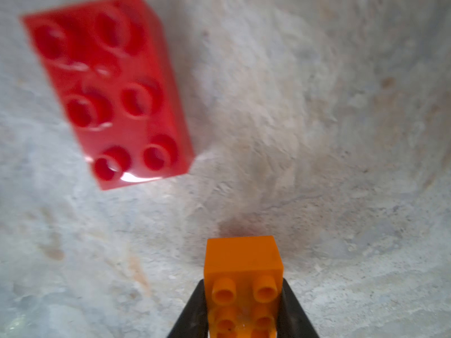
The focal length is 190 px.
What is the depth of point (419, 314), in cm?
13.3
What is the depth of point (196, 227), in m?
0.10
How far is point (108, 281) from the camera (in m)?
0.10
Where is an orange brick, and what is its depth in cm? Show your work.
Location: (243, 261)
Opposite edges: (204, 287), (281, 287)
Size in pixels = 281 - 204 = 77 px
Real size ≈ 3.2 cm
Distance = focal length * real size / size in pixels = 190 * 3.2 / 77 = 7.9 cm
